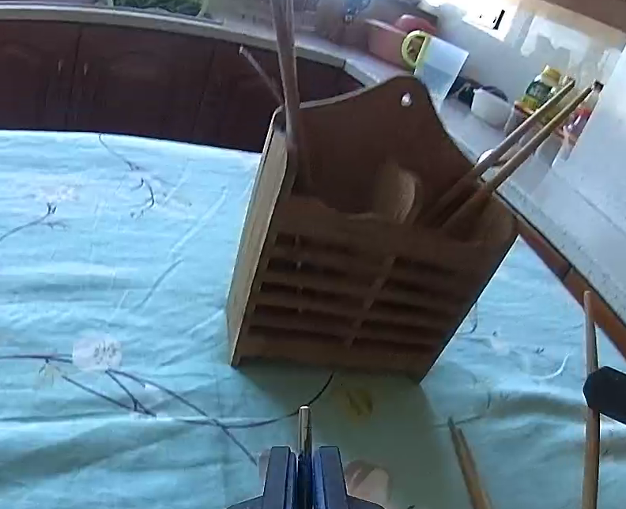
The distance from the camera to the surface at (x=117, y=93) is 50 inches.
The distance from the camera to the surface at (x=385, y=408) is 13 inches.
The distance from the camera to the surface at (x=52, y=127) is 49 inches.
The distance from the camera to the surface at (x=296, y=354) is 13 inches.
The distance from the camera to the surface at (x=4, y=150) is 18 inches.
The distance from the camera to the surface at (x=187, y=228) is 17 inches.
